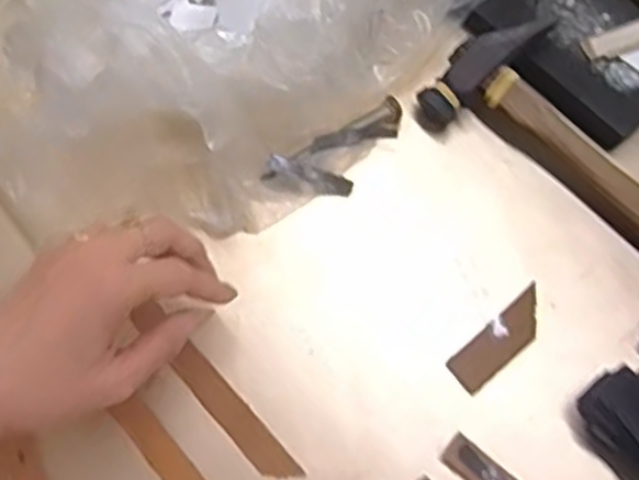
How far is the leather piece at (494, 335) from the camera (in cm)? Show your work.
Edge pixels: (449, 372), (536, 291)
True span ≈ 6.6 cm
Span in pixels = √((536 − 449)² + (372 − 291)²) = 119 px
Focal length ≈ 790 px
Distance from the camera = focal length × true span / span in pixels = 790 × 6.6 / 119 = 43.8 cm
